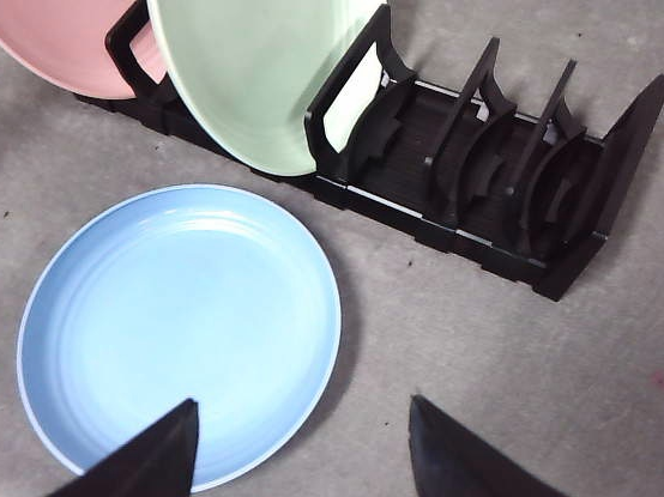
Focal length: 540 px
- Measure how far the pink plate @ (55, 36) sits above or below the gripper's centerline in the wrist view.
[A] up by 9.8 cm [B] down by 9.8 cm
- [A] up by 9.8 cm
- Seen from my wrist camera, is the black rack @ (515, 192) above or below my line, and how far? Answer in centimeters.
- Up by 1.2 cm
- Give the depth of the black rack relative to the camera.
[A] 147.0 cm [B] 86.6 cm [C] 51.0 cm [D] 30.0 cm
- [D] 30.0 cm
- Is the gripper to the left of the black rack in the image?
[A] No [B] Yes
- [B] Yes
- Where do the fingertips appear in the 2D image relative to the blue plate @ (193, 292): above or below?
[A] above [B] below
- [B] below
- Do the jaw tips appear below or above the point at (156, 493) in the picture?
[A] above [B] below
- [A] above
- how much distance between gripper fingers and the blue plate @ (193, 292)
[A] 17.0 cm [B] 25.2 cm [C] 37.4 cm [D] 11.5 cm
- [B] 25.2 cm
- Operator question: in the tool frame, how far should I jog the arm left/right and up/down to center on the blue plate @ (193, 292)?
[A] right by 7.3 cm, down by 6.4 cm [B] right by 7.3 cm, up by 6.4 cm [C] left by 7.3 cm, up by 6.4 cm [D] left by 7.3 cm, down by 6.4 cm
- [D] left by 7.3 cm, down by 6.4 cm
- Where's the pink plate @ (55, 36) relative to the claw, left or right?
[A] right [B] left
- [B] left
